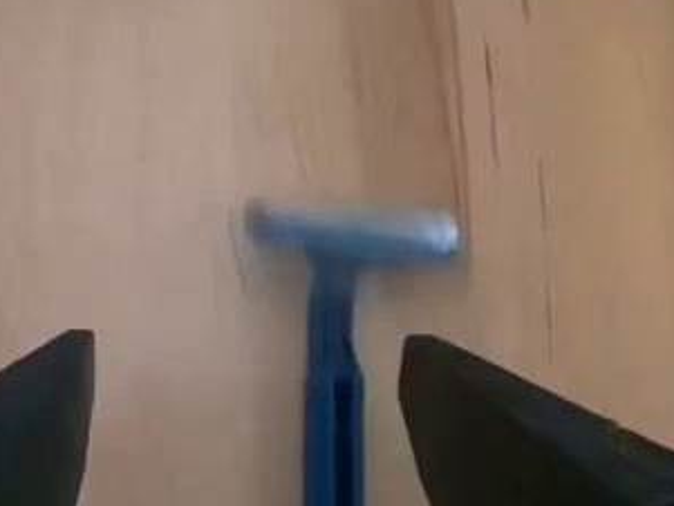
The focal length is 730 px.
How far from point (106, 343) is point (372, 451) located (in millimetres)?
56

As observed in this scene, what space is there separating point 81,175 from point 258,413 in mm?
61

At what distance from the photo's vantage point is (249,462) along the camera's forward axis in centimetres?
14.1

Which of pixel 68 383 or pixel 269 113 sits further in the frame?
pixel 269 113

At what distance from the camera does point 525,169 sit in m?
0.16

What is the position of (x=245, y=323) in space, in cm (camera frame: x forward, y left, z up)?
(14.6, 1.9, -1.4)

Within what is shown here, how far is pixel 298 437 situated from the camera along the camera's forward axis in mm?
143

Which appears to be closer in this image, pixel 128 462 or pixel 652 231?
pixel 128 462

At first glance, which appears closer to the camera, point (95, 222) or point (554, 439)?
point (554, 439)

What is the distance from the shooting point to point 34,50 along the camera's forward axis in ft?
0.50

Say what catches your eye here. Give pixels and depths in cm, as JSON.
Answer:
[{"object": "blue razor", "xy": [334, 332], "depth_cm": 14.6}]

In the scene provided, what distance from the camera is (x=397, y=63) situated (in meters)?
0.16

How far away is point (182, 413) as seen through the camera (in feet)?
0.46

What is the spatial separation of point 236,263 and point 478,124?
0.06 meters

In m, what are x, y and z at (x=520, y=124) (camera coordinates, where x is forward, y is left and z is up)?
(0.164, -0.038, 0.028)

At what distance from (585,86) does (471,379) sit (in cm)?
10.0

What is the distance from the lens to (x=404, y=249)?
15.1cm

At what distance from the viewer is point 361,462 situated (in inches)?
5.47
